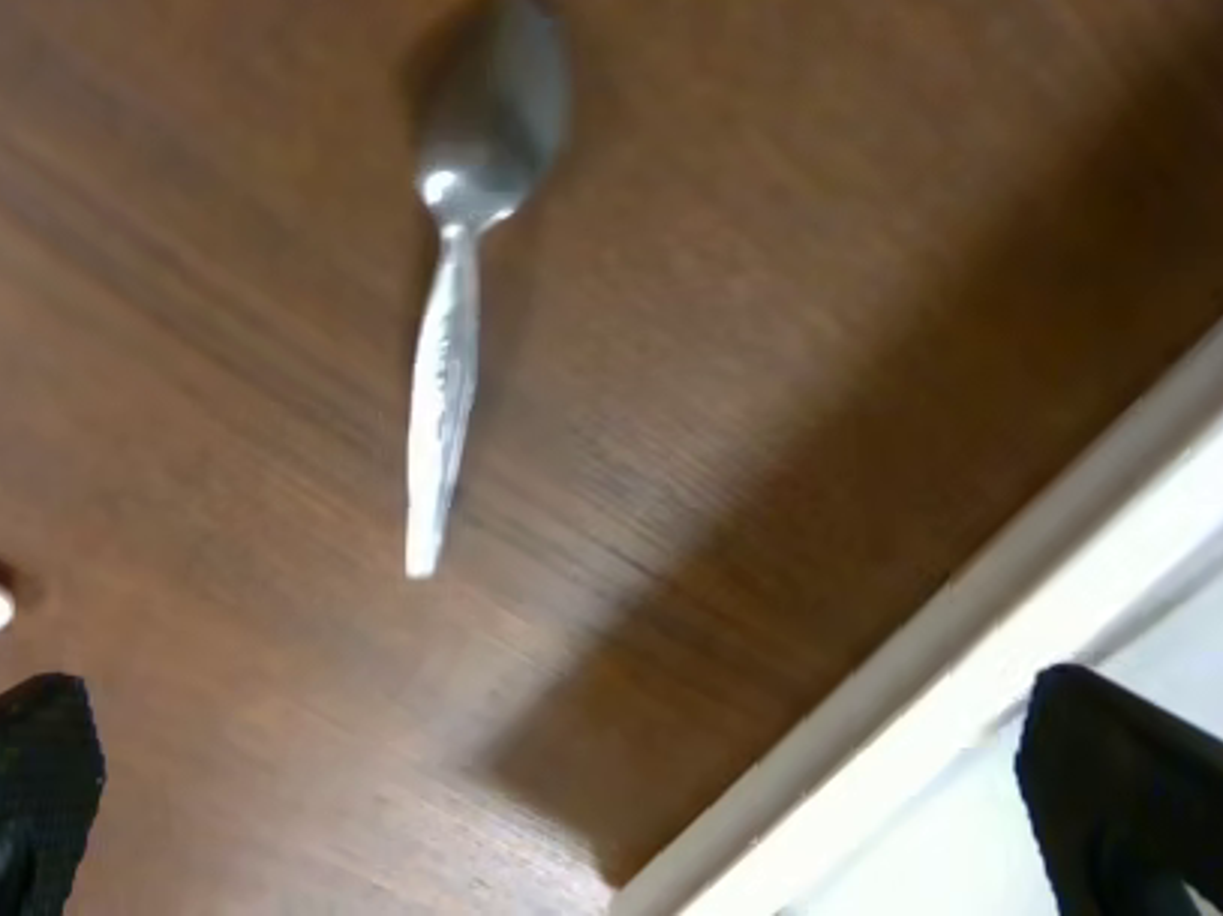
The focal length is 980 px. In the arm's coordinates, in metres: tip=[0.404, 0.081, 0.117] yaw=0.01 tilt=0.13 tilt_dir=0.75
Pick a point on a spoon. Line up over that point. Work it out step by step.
Spoon: pixel (461, 256)
Going straight down, the gripper lands at: (507, 323)
Offset right in the picture ≈ -0.010 m
Offset up in the picture ≈ 0.016 m
Picture right, in the arm's axes = (cos(yaw), sin(yaw)) = (cos(0.01), sin(0.01)) = (1.000, 0.010)
Picture up, in the arm's axes = (-sin(yaw), cos(yaw)) = (-0.010, 1.000)
Move = offset right · picture right + offset up · picture up = -0.010 · (1.000, 0.010) + 0.016 · (-0.010, 1.000) = (-0.010, 0.016) m
New position = tip + move = (0.404, 0.081) + (-0.010, 0.016) = (0.394, 0.097) m
Length of the move = √((-0.010)² + 0.016²) = 0.019 m
Lined up before the move (within 0.02 m)? 0.019 < 0.02, so yes
